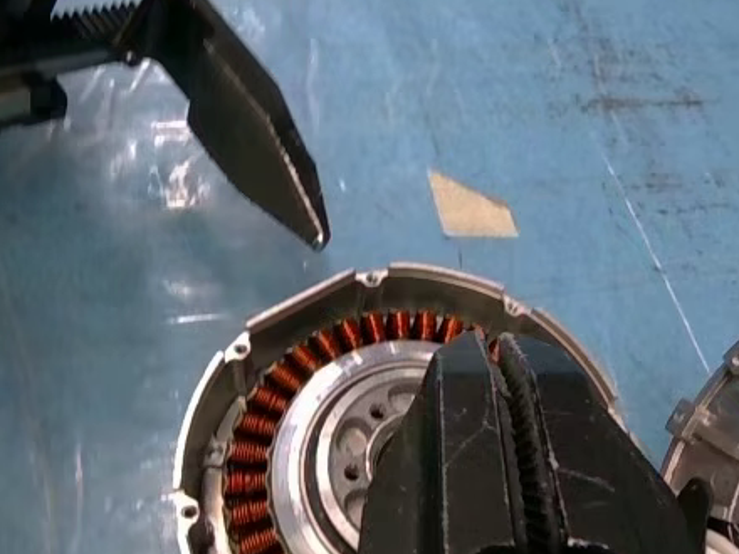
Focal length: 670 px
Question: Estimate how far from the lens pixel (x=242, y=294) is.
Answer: About 0.188 m from the camera.

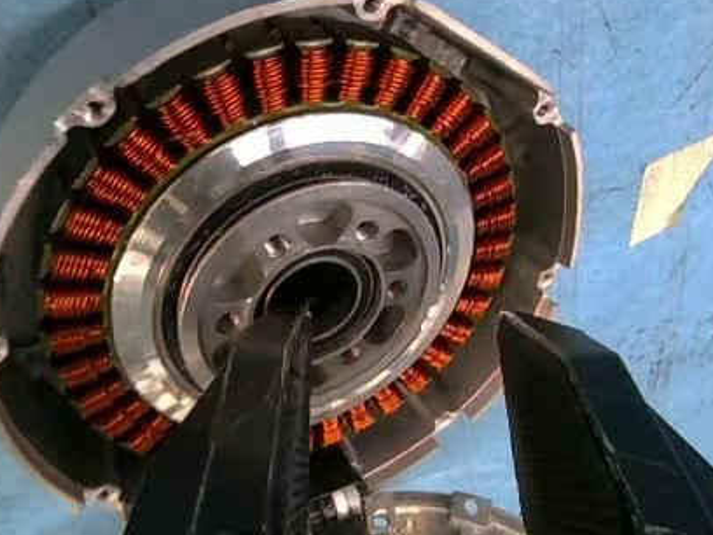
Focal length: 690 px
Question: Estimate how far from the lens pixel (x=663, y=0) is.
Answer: About 0.144 m from the camera.

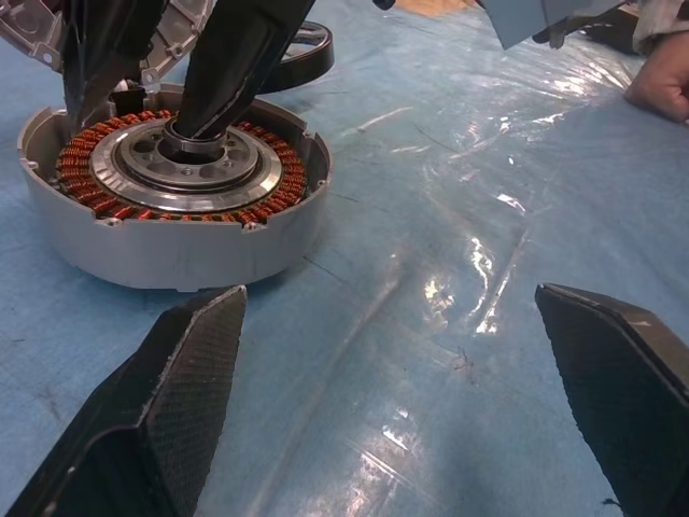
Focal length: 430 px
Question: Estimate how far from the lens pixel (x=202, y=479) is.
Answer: About 0.075 m from the camera.

